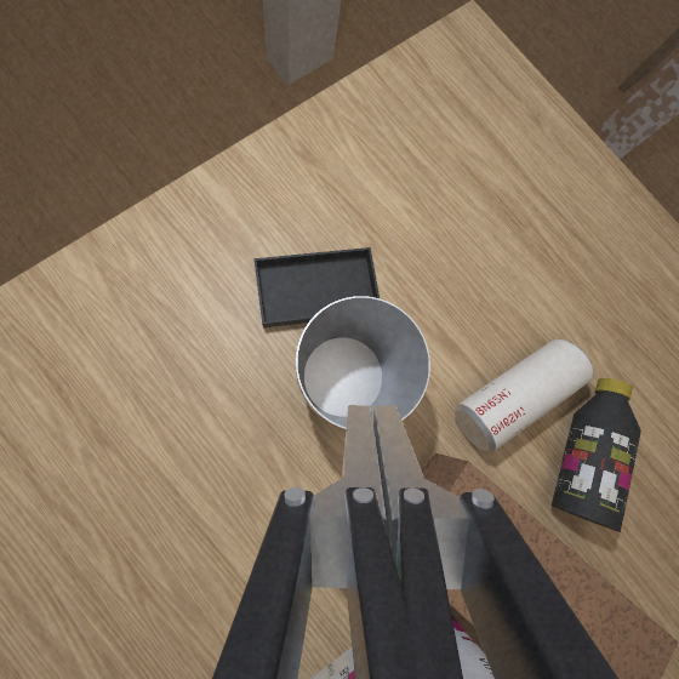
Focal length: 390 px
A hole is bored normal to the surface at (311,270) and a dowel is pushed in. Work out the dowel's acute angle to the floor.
90 degrees

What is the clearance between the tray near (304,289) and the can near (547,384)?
12 centimetres

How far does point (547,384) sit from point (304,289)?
25 centimetres

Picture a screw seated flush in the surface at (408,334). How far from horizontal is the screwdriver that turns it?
2 degrees

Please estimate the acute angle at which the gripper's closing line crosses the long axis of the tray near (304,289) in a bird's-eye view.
9 degrees

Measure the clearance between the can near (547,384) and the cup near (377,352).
7 centimetres

